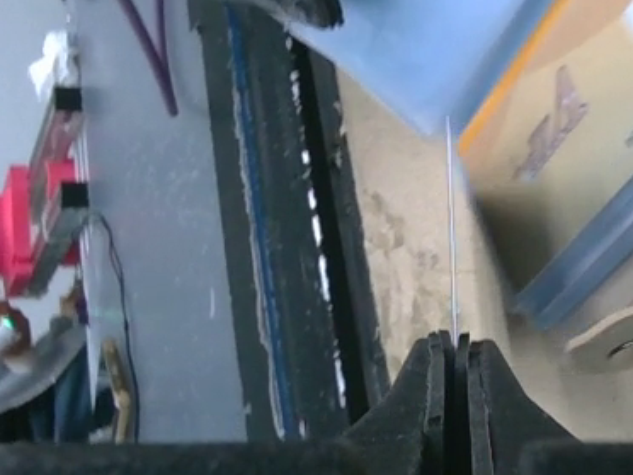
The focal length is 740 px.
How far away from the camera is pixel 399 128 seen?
27.5 cm

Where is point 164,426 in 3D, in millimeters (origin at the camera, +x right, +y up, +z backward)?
(-105, -134, -569)

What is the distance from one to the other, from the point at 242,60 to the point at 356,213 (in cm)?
14.3

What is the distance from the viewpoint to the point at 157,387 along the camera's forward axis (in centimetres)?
58.6

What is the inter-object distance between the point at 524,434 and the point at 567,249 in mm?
99

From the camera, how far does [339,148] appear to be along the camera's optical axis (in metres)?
0.32

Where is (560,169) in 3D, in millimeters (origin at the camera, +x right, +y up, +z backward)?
(60, 17, -174)

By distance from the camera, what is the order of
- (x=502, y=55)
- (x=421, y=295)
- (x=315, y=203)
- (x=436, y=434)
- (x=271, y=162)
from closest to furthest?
(x=436, y=434) < (x=502, y=55) < (x=421, y=295) < (x=315, y=203) < (x=271, y=162)

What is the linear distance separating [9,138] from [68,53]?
1.98 m

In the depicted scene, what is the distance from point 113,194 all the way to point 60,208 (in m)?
0.13

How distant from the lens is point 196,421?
499 mm

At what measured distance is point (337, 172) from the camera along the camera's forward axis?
0.33m

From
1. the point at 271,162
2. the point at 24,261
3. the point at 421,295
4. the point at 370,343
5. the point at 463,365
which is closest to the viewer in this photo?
the point at 463,365

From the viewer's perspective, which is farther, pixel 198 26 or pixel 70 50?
pixel 70 50

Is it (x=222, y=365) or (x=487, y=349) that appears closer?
(x=487, y=349)

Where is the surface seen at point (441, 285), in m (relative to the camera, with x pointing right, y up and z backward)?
(0.043, -0.017, -0.254)

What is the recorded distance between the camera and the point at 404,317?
0.28 meters

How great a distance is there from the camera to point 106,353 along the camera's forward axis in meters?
0.69

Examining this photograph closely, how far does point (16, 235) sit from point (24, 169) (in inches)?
3.54

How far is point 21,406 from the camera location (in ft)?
3.82

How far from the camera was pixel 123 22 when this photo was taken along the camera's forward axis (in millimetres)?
660

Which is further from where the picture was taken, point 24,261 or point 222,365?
point 24,261

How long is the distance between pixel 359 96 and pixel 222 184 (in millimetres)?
154
